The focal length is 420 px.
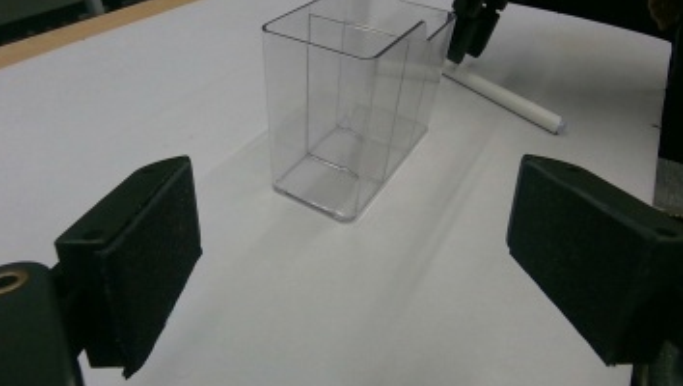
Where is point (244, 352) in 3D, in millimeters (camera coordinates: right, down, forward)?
(-44, 72, 186)

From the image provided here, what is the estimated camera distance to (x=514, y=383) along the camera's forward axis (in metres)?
0.184

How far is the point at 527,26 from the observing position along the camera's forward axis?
0.508m

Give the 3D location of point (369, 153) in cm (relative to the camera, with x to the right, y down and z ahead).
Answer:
(1.5, -2.1, 22.3)

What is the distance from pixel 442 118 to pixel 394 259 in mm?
157

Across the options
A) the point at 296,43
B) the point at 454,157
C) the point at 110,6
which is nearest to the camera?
the point at 296,43

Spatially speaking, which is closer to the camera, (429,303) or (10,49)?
(429,303)

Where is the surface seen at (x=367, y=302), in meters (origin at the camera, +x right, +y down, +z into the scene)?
(0.013, 0.055, 0.210)

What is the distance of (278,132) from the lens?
23.2 centimetres

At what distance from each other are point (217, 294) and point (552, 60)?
406 mm

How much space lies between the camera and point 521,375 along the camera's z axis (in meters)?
0.187

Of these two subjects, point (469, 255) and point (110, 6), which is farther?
point (110, 6)

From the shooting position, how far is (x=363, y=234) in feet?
0.802

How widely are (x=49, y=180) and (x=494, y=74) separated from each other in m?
0.382

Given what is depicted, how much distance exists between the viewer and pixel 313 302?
208 mm

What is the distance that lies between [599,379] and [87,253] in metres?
0.212

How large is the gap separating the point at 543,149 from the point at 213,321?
26.3 cm

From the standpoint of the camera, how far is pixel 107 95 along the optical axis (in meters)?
0.343

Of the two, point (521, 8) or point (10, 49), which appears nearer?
point (10, 49)

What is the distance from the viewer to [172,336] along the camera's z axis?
0.618 ft

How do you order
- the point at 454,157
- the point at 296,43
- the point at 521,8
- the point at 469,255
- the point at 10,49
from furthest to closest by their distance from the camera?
the point at 521,8 → the point at 10,49 → the point at 454,157 → the point at 469,255 → the point at 296,43

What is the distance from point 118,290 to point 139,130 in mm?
271

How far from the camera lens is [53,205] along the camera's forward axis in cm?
24.5
